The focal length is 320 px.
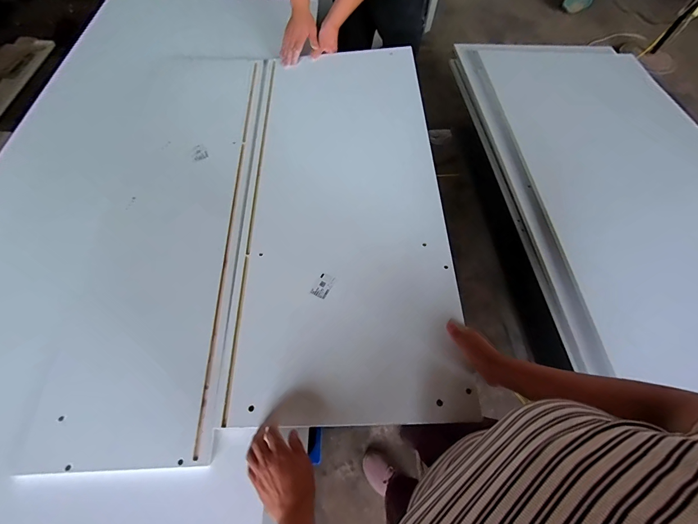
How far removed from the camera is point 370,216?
76.7 cm

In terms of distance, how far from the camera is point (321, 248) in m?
0.735

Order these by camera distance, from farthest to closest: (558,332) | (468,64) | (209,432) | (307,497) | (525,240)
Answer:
(468,64) > (525,240) > (558,332) > (209,432) > (307,497)

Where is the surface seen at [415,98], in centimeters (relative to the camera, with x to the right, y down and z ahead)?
(19.3, -47.6, 93.0)

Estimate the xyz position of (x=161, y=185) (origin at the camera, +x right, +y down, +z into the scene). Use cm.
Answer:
(-49.0, -19.9, 83.7)

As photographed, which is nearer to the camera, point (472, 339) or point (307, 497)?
point (307, 497)

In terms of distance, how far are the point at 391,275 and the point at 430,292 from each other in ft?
0.301

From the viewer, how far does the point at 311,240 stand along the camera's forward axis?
744 millimetres

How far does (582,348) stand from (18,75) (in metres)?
2.344

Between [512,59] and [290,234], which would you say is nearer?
[290,234]

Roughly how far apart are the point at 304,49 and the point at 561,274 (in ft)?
3.605

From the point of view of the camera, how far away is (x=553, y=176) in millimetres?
1453

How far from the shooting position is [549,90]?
58.17 inches

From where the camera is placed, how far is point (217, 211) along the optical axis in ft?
2.932

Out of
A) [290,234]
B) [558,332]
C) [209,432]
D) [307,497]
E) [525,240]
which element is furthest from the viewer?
[525,240]

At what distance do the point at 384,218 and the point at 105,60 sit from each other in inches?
45.34

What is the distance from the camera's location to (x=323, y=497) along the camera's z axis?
1146 mm

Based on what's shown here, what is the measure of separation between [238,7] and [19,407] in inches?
56.67

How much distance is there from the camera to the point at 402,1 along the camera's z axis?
1.193 meters

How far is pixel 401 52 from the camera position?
1.053 metres

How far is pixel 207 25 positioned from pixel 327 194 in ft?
3.255

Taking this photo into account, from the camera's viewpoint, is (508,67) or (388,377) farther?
(508,67)

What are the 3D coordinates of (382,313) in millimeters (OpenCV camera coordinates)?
(70, 107, 669)
